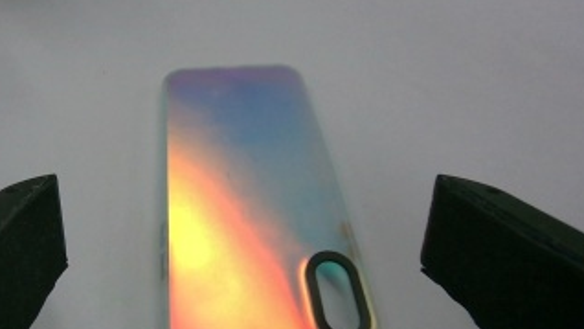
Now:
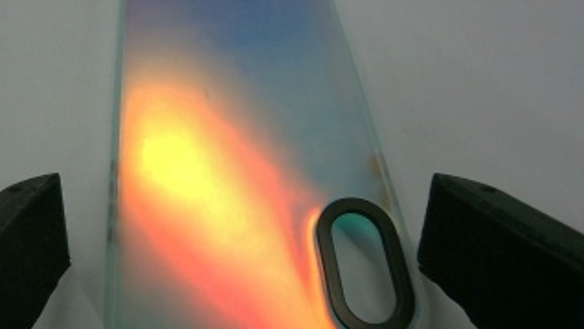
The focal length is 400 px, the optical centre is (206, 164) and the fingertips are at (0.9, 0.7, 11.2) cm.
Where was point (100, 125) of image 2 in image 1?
[148, 196]
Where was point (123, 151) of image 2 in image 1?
[171, 215]
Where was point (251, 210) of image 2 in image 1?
[261, 257]
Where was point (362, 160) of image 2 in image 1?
[335, 225]
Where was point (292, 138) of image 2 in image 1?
[287, 208]
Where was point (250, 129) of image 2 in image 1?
[257, 201]
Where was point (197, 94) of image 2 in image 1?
[221, 175]
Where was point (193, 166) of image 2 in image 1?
[218, 227]
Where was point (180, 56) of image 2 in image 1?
[207, 146]
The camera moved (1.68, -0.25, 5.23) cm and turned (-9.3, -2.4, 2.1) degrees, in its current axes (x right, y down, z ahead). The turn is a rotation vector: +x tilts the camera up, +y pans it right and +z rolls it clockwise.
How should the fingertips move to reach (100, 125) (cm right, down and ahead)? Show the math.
Same point in image 1: (148, 196)
Lens distortion: small
Without the rotation = (148, 196) rotated by (9.3, 2.4, -2.1) degrees = (165, 133)
Shift in x = 165 - 100 = 65 px
Pixels from centre = 165 - 206 = -41 px
Depth = (focal length * move right - pixels from centre * move ahead) / shift = (400 * 1.68 - (-41) * 5.23) / 65 = (672 - (-214.43)) / 65 = 886.43 / 65 = 13.6 cm
Right of the camera = (x - centre x) * depth / focal length = (100 - 206) * 13.6 / 400 = -3.6 cm
Down from the camera = (y - centre y) * depth / focal length = (125 - 164) * 13.6 / 400 = -1.3 cm
From the fingertips = (right, down, depth) - fingertips = (-3.6, -1.3, 13.6) - (0.9, 0.7, 11.2) = (-4.5, -2.0, 2.4) cm
Between the fingers? no
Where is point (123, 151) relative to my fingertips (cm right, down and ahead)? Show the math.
Same point in image 1: (171, 215)
Lens distortion: small
Without the rotation = (171, 215) rotated by (9.3, 2.4, -2.1) degrees = (189, 151)
Shift in x = 189 - 123 = 66 px
Pixels from centre = 189 - 206 = -17 px
Depth = (focal length * move right - pixels from centre * move ahead) / shift = (400 * 1.68 - (-17) * 5.23) / 66 = (672 - (-88.91)) / 66 = 760.91 / 66 = 11.5 cm
Right of the camera = (x - centre x) * depth / focal length = (123 - 206) * 11.5 / 400 = -2.4 cm
Down from the camera = (y - centre y) * depth / focal length = (151 - 164) * 11.5 / 400 = -0.4 cm
From the fingertips = (right, down, depth) - fingertips = (-2.4, -0.4, 11.5) - (0.9, 0.7, 11.2) = (-3.3, -1.1, 0.3) cm
Between the fingers? maybe
